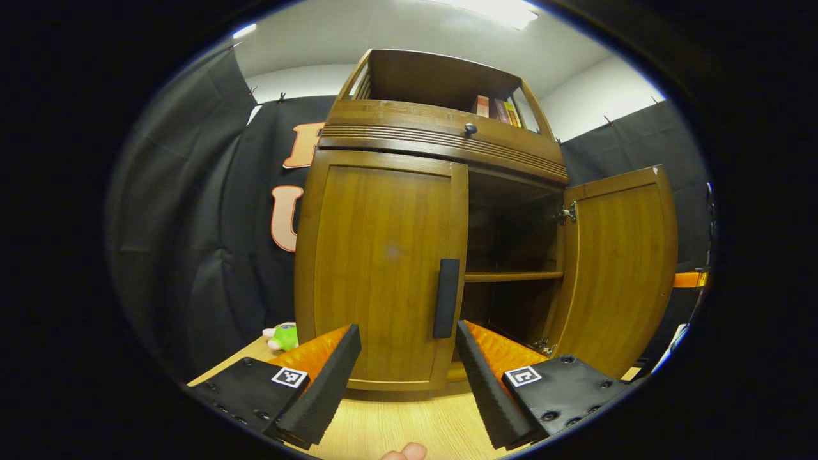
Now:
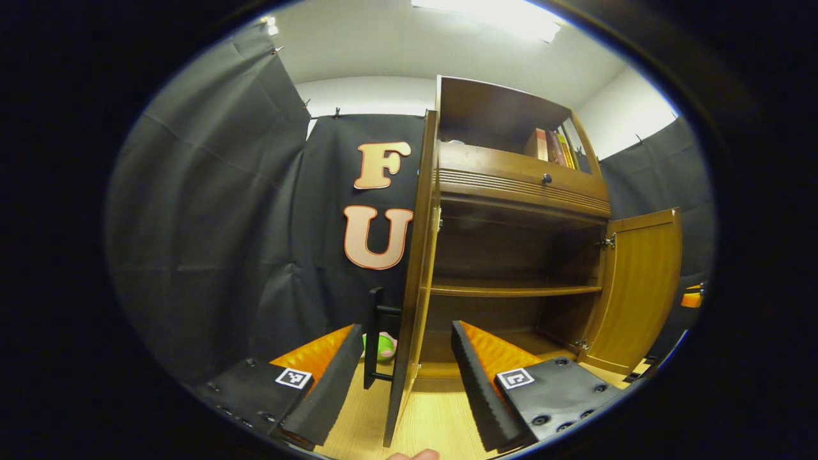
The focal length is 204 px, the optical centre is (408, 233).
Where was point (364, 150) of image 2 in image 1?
[299, 130]
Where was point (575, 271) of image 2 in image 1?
[527, 254]
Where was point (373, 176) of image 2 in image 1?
[303, 155]
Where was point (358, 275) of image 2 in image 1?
[285, 260]
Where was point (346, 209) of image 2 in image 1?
[274, 190]
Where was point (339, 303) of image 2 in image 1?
[271, 291]
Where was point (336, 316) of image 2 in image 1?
[270, 306]
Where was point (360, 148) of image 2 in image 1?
[295, 129]
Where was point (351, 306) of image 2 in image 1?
[282, 295]
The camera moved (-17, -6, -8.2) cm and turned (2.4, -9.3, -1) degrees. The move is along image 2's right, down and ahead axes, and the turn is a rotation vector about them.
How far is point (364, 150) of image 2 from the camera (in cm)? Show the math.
In image 1: (299, 130)
Lens distortion: too large to triangulate
Depth by eye ≈ 97.3 cm
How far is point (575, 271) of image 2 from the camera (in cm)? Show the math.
In image 1: (527, 254)
Lens distortion: too large to triangulate
Depth by eye ≈ 55.2 cm
